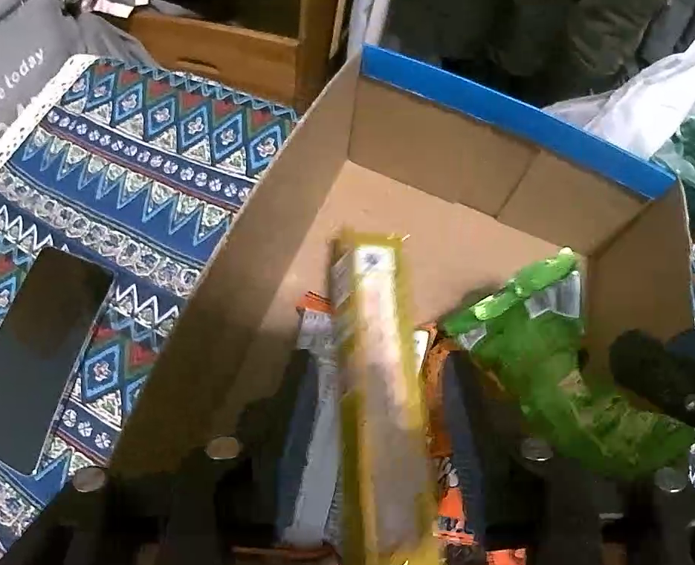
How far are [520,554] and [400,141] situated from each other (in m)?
0.270

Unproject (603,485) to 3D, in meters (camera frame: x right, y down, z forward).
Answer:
(0.047, 0.039, 0.070)

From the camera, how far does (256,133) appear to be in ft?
1.162

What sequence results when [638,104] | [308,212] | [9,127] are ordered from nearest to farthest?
1. [308,212]
2. [9,127]
3. [638,104]

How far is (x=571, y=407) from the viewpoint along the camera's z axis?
174 millimetres

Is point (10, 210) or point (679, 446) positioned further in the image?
point (10, 210)

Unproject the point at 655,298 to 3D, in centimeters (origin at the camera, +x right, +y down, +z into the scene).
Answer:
(18.2, 1.3, 22.7)

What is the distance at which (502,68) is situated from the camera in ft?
1.741

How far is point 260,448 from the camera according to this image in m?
0.087

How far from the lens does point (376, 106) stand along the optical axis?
0.290m

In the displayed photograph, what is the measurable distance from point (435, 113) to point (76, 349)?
287 mm

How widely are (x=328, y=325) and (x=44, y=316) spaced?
0.207m

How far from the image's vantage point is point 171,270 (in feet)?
1.011

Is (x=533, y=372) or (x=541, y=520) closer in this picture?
(x=541, y=520)

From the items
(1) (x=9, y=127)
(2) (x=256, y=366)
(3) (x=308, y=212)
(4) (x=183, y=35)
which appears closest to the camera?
(2) (x=256, y=366)

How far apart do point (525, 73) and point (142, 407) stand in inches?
21.22

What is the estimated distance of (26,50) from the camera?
1.065 feet

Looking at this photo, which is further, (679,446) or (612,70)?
(612,70)

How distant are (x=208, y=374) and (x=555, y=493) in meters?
0.187

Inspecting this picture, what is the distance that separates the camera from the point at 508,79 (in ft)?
1.751

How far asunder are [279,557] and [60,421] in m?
0.164

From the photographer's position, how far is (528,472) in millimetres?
73

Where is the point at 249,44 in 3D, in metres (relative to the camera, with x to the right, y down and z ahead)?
(-0.168, -0.388, 0.670)
